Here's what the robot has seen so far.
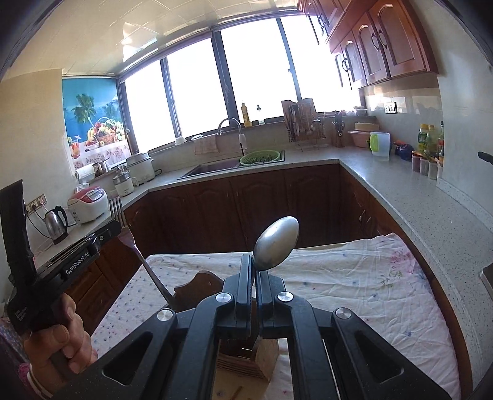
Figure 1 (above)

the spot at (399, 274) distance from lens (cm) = 30.5
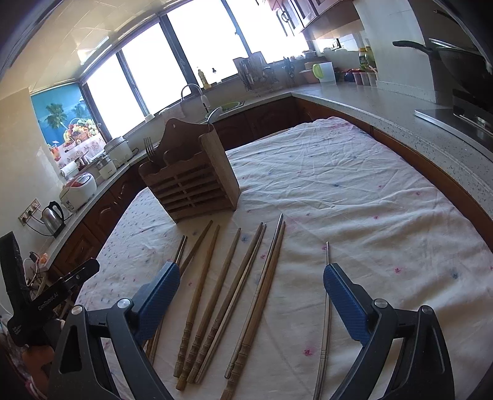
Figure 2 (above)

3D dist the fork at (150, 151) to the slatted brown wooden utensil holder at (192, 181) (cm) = 12.5
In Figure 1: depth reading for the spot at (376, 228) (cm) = 61.9
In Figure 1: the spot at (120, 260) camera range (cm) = 102.6
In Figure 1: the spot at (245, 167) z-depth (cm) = 121.1
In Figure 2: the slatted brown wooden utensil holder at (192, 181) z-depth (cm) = 30.2
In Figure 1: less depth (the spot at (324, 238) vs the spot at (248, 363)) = spot at (248, 363)
